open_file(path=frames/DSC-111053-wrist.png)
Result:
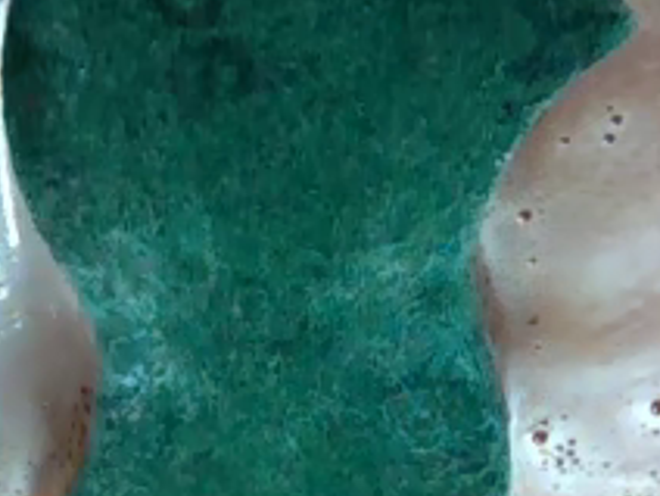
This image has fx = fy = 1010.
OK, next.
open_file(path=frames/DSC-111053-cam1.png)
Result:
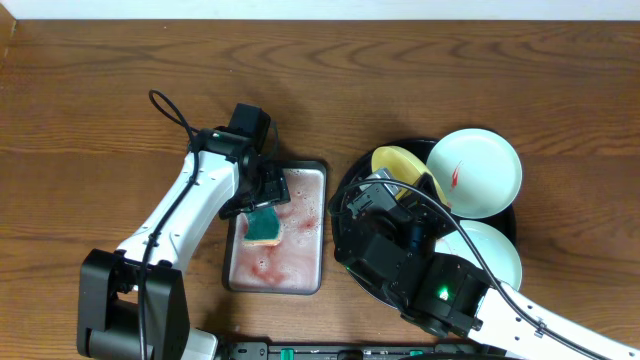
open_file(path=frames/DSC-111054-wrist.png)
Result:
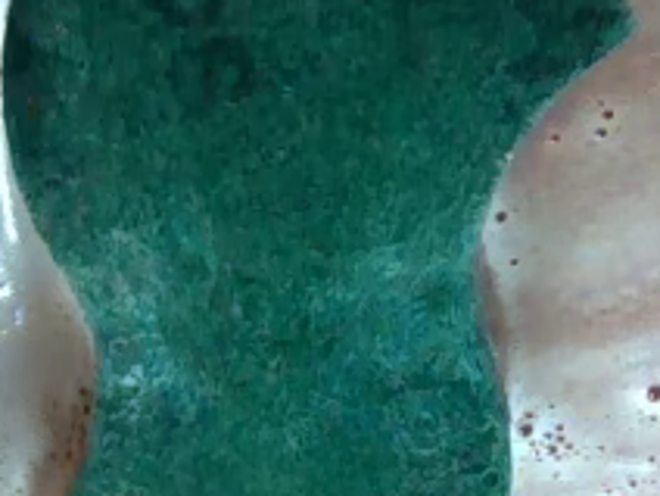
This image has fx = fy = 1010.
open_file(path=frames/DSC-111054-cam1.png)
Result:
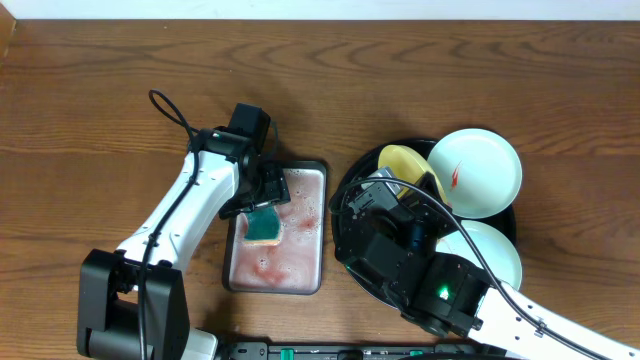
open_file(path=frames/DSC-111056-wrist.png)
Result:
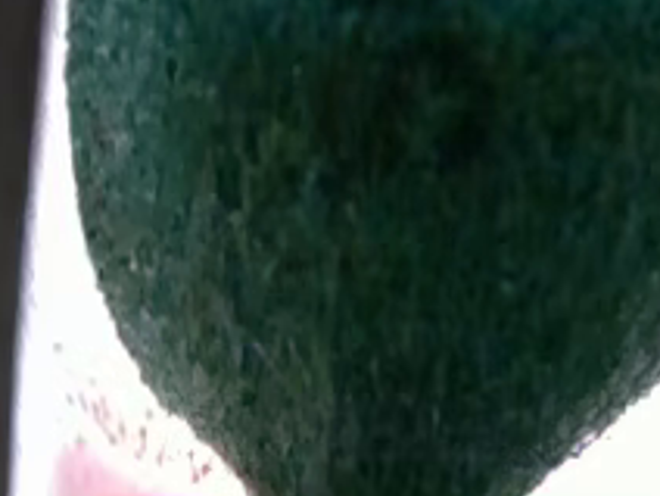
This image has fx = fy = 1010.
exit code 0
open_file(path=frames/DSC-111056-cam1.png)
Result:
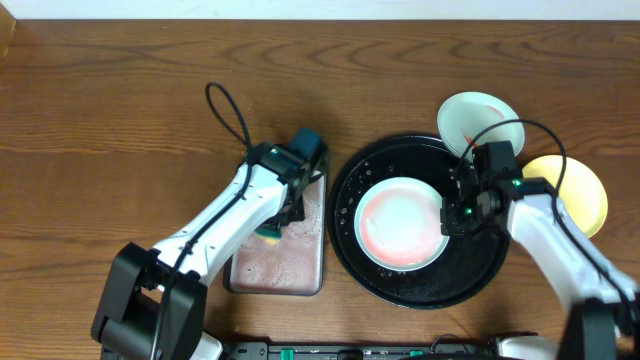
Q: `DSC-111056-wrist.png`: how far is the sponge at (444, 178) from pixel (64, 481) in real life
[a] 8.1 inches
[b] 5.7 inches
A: b
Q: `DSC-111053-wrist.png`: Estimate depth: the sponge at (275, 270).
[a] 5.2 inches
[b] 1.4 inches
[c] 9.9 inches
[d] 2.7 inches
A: a
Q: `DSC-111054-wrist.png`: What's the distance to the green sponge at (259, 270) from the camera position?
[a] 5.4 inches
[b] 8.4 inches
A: a
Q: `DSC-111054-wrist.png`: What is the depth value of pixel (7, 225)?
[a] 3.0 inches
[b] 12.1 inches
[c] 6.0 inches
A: c
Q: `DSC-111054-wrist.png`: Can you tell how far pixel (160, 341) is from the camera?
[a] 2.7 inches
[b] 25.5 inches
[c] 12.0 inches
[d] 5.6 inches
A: d
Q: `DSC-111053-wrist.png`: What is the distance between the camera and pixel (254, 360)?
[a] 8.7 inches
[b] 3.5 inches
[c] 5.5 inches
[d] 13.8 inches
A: c
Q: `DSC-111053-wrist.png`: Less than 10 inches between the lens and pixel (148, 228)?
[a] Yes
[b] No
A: a
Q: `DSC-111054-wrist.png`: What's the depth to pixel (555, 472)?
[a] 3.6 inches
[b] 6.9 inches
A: b
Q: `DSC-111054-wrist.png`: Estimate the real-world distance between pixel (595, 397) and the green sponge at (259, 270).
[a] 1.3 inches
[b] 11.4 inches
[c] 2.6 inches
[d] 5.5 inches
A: c
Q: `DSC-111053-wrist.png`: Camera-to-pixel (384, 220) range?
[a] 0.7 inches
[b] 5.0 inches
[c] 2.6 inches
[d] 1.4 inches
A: b
